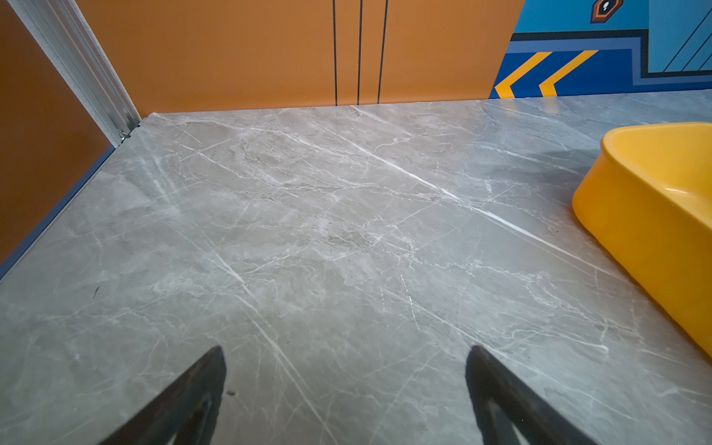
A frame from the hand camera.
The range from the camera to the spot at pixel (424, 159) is 30.3 centimetres.
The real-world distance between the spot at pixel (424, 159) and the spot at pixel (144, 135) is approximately 37.2 centimetres.
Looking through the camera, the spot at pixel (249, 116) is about 37.1 centimetres away.
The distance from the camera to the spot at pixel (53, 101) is 31.0 centimetres.
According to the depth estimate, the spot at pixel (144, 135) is 33.7 centimetres from the camera.
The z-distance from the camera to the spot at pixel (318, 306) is 18.2 centimetres.
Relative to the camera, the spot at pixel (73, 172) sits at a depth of 32.9 centimetres.
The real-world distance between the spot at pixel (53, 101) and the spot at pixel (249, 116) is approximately 22.9 centimetres.
